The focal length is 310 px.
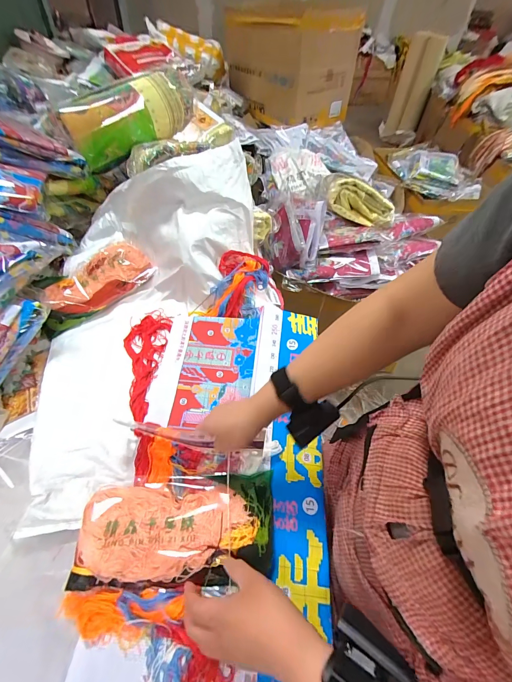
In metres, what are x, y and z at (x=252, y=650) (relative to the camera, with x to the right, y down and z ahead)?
(-0.003, 0.288, 0.285)

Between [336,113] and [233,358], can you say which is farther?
[336,113]

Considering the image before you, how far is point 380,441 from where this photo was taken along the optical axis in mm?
323

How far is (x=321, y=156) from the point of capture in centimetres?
166.4

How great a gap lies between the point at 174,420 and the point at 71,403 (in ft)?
0.60

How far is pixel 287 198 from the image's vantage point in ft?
3.44

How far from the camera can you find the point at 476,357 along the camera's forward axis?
195mm

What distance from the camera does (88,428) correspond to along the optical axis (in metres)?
0.53

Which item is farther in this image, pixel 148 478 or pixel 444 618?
pixel 148 478

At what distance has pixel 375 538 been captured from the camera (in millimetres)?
277

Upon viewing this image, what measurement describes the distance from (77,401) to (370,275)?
0.97 m

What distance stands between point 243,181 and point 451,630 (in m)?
0.75

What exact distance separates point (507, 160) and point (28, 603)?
8.862 feet

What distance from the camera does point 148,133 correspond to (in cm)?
78.6

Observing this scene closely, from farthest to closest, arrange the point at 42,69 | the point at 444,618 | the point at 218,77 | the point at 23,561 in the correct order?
1. the point at 218,77
2. the point at 42,69
3. the point at 23,561
4. the point at 444,618

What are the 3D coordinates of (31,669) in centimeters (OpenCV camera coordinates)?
(-26.2, 38.3, 35.8)

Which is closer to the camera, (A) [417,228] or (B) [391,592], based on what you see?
(B) [391,592]

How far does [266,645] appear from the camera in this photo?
0.28 metres

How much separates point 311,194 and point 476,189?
0.94m

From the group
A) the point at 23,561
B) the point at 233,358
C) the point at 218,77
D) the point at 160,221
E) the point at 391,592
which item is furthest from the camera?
the point at 218,77

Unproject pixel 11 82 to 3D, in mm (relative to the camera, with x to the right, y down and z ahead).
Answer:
(-944, -999, 1186)

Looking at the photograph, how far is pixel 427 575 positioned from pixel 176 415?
0.43 m

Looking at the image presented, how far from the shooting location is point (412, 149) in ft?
6.01
